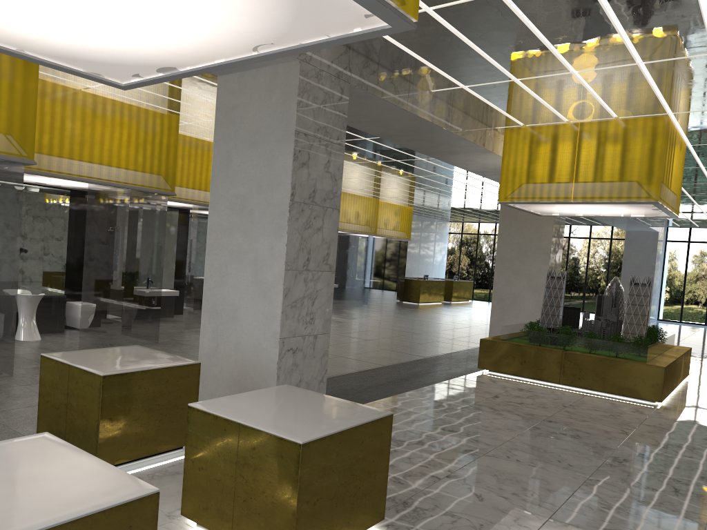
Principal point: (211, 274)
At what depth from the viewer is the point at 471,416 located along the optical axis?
10.2 metres

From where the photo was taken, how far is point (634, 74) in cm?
953

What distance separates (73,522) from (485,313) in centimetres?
3376

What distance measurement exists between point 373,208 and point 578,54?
23406 millimetres

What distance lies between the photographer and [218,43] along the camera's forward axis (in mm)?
4439

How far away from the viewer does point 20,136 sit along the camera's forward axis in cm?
1034

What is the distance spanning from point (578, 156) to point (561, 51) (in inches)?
196

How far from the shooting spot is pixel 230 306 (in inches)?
364

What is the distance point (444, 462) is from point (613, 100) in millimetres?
7989

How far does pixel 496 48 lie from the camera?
349 inches

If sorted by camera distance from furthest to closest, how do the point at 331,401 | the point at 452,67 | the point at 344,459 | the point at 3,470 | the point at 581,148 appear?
the point at 581,148
the point at 452,67
the point at 331,401
the point at 344,459
the point at 3,470

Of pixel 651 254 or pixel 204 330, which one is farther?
pixel 651 254

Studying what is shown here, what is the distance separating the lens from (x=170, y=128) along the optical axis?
1489 centimetres

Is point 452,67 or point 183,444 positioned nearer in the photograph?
point 183,444

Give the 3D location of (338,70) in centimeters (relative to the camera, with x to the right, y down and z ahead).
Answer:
(199, -314, 910)

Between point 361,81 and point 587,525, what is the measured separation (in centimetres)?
687

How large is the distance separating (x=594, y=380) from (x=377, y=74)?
846 cm

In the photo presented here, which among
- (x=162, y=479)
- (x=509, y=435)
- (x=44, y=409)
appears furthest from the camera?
(x=509, y=435)

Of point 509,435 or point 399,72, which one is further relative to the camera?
point 399,72

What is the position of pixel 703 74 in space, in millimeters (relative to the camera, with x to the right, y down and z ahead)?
(7836, -3157, 9340)

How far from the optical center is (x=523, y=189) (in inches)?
535

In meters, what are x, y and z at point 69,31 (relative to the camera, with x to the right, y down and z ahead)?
(-1.05, -1.81, 4.40)

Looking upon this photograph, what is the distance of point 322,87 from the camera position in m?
8.83
